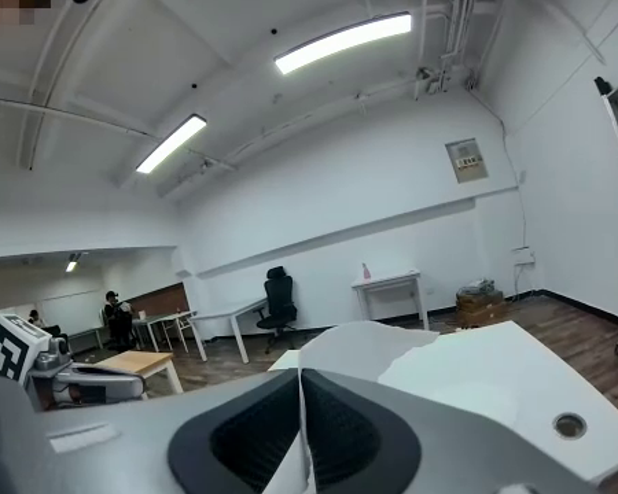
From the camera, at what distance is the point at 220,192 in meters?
3.189

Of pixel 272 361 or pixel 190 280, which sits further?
pixel 190 280

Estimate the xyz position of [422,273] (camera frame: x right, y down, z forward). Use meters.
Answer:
(1.346, 0.294, 2.262)

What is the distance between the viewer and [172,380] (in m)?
0.985

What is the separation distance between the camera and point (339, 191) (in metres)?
2.532

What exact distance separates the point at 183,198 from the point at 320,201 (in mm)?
2671

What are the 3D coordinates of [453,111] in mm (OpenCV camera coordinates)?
(1709, -1668, 1995)

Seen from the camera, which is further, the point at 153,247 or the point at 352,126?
the point at 153,247

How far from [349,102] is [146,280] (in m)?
5.256

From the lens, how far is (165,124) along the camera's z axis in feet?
6.535

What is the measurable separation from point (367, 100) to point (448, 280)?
7.728 ft

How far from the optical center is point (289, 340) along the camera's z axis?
8.196 ft

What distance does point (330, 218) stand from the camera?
2.590m

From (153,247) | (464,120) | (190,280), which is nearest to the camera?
(464,120)

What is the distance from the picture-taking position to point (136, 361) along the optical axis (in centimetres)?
97.2

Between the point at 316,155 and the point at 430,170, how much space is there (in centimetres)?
139.5

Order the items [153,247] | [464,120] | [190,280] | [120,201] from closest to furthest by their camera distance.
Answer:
[464,120] → [120,201] → [153,247] → [190,280]

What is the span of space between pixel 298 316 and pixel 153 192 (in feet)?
10.562

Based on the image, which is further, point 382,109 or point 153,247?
point 153,247

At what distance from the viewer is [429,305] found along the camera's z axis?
2.228 meters

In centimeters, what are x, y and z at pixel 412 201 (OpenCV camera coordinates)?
(118.4, -54.7, 223.9)

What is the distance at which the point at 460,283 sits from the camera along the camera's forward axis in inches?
82.07

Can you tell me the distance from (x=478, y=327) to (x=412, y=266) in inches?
38.77
